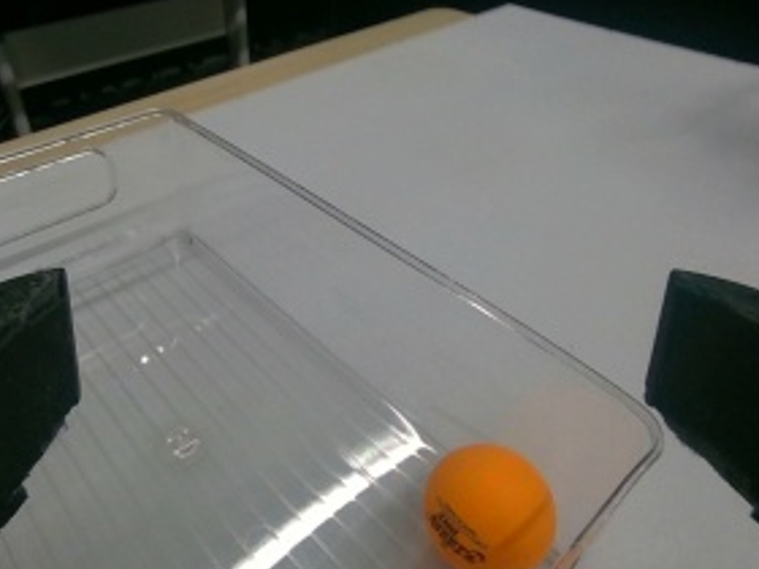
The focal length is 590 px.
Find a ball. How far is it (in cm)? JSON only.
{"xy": [489, 505], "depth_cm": 17.0}
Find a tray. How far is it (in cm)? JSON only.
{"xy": [264, 212], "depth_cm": 36.5}
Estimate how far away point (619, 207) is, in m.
0.37
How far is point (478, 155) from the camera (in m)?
0.42
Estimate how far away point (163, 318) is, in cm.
29.1
